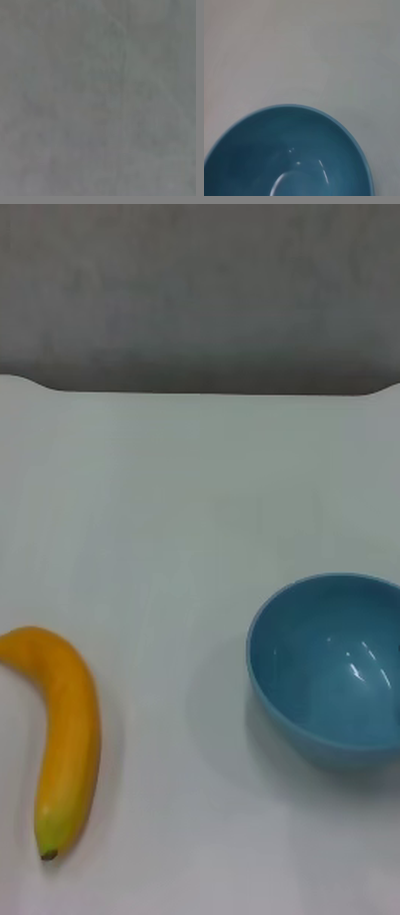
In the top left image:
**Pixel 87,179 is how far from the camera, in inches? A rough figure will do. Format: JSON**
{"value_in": 22}

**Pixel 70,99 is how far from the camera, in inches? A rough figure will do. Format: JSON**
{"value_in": 21}

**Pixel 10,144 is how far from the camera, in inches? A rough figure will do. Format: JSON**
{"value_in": 21}

